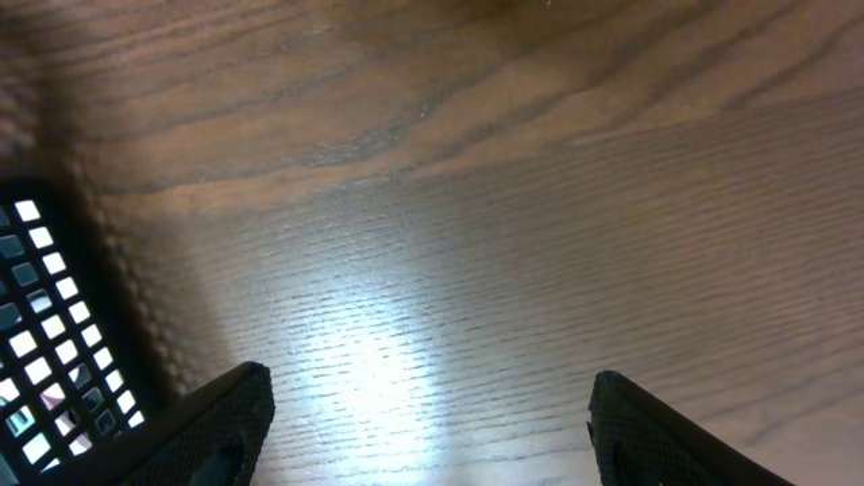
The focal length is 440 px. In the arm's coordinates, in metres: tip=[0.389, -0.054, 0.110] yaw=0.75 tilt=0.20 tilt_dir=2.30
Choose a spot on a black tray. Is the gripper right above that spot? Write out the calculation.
Black tray: at (33, 311)
Where the gripper would land: (428, 256)
Gap right in the picture: about -0.161 m
Gap up in the picture: about -0.013 m
Picture right, in the arm's axes = (cos(yaw), sin(yaw)) = (cos(0.75), sin(0.75)) = (0.732, 0.682)
Picture up, in the arm's axes = (-sin(yaw), cos(yaw)) = (-0.682, 0.732)
Move = gap right * picture right + gap up * picture up = -0.161 * (0.732, 0.682) + (-0.013) * (-0.682, 0.732) = (-0.109, -0.119) m
Goal = tip + move = (0.389, -0.054) + (-0.109, -0.119) = (0.280, -0.173) m
Length of the move = sqrt((-0.109)^2 + (-0.119)^2) = 0.161 m
Lined up (within 0.02 m)? 0.161 >= 0.02, so no
